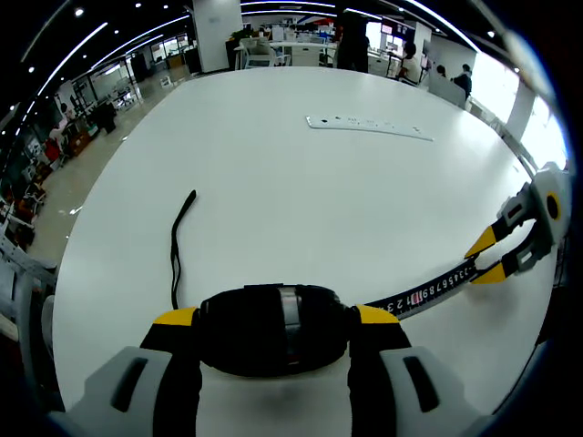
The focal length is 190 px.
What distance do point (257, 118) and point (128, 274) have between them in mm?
320

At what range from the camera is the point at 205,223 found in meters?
0.192

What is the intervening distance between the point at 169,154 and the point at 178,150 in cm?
1.6

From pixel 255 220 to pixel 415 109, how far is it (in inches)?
23.71

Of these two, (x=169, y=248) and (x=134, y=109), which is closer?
(x=169, y=248)

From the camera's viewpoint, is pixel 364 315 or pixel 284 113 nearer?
pixel 364 315

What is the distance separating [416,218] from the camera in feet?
0.631

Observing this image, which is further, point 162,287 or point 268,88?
point 268,88

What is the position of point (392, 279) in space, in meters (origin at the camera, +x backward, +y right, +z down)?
(-0.155, 0.104, 0.055)

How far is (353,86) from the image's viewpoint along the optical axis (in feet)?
1.538

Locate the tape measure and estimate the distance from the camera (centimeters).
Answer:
(273, 331), 7.4 centimeters

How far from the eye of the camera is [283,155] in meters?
0.252

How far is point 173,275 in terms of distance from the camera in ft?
0.509

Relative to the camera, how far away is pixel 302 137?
0.278 m

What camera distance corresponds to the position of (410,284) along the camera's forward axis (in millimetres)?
150

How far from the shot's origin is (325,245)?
6.98 inches

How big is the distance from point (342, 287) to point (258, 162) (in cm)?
18.2

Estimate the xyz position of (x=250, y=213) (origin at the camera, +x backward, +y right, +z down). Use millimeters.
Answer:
(-198, -32, -7)
